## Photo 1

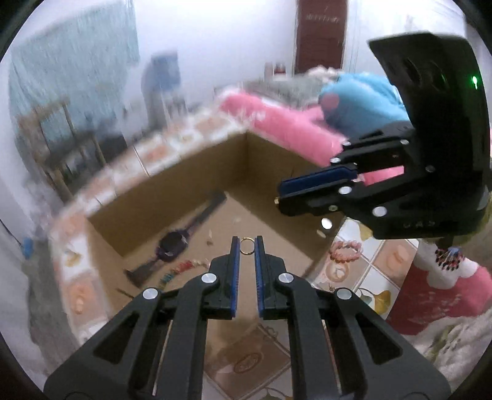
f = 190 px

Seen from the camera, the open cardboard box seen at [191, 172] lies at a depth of 28.1cm.
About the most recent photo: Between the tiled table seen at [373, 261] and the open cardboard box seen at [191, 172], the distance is 33.9cm.
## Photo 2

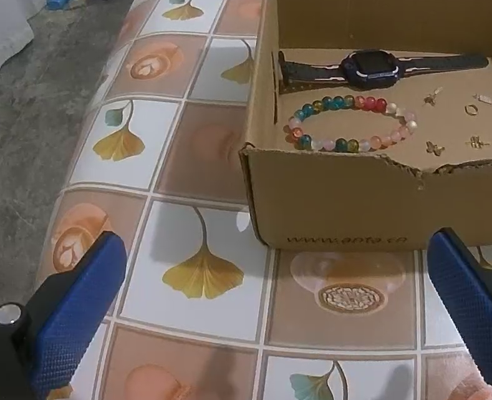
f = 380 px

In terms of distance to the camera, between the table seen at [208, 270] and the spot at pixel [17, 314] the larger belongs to the table seen at [208, 270].
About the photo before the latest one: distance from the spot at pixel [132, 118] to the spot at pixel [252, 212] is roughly 172.6cm
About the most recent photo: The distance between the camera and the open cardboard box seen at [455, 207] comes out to 18.3cm.
